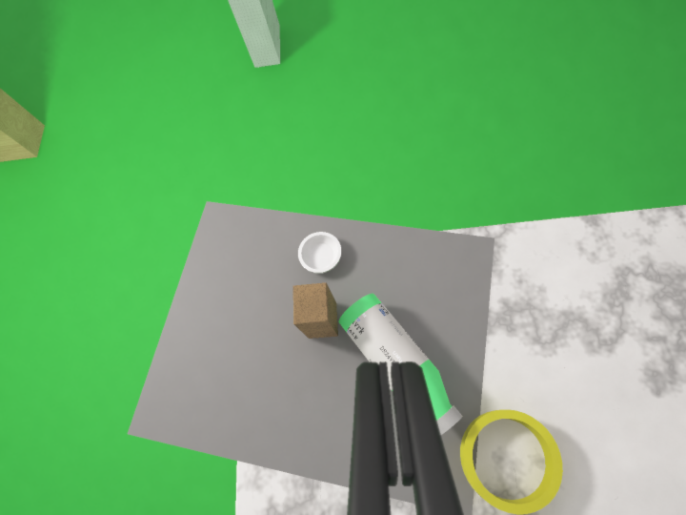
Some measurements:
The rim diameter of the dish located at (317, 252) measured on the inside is 0.047m.
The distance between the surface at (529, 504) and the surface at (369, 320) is 0.228m.
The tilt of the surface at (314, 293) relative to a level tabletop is 0°.
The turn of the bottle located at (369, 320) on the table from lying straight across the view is 53°.
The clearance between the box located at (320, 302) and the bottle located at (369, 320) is 0.005m.
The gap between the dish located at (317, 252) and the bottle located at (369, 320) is 0.062m.
